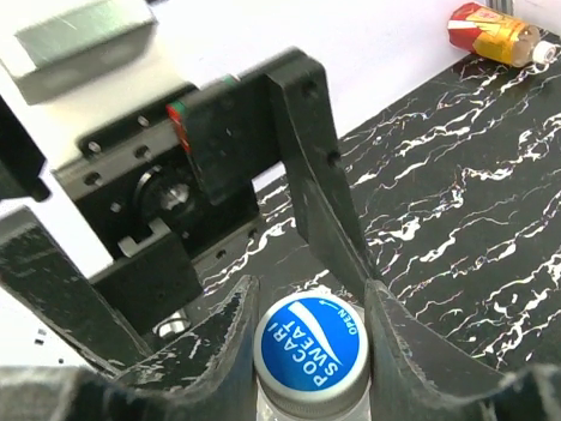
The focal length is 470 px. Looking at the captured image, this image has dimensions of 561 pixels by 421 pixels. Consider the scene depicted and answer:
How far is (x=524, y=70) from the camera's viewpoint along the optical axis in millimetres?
723

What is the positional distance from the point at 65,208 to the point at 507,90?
701 millimetres

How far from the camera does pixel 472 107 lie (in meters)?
0.715

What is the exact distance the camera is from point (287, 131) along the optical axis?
198mm

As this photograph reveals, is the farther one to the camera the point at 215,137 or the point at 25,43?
the point at 215,137

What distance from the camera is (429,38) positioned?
0.798 meters

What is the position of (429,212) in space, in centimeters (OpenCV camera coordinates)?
(20.3, 0.3, 62.5)

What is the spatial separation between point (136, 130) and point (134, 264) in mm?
57

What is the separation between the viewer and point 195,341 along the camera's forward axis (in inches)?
3.73

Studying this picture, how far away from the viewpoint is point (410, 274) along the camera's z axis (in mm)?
579

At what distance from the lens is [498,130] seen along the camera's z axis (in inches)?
26.27

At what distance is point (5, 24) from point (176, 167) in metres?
0.086

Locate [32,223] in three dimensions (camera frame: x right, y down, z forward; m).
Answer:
(-0.077, 0.004, 0.153)

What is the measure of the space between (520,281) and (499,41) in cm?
40.1

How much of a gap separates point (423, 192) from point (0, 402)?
2.151 ft

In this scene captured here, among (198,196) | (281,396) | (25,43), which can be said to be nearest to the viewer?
(281,396)

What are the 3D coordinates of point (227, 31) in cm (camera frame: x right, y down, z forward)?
(-7.2, -24.7, 66.9)

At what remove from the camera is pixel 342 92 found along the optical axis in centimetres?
79.5

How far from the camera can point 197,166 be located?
195 millimetres

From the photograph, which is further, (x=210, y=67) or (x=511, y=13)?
(x=511, y=13)

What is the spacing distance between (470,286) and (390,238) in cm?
12.9

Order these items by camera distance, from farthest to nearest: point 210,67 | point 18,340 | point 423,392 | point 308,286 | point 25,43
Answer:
point 210,67, point 308,286, point 18,340, point 25,43, point 423,392

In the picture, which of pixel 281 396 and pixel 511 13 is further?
pixel 511 13
